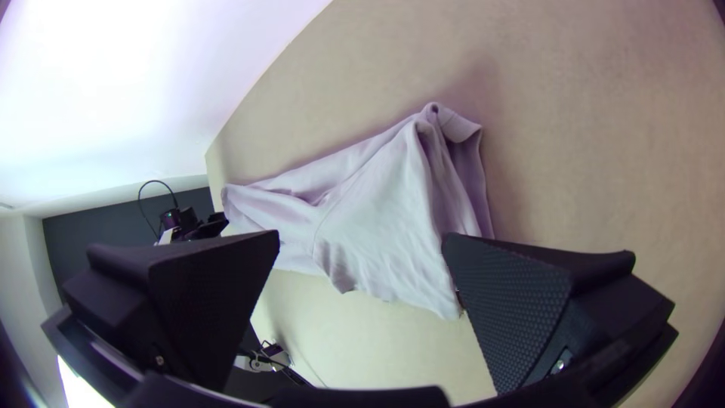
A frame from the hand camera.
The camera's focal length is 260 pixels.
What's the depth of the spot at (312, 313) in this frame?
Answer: It's 16.6 in away.
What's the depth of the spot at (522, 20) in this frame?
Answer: It's 5.6 in away.
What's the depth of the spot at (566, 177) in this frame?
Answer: It's 5.5 in away.
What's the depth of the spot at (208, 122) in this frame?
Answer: It's 22.7 in away.
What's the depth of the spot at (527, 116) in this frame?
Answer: It's 6.2 in away.
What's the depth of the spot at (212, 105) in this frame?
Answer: It's 19.7 in away.
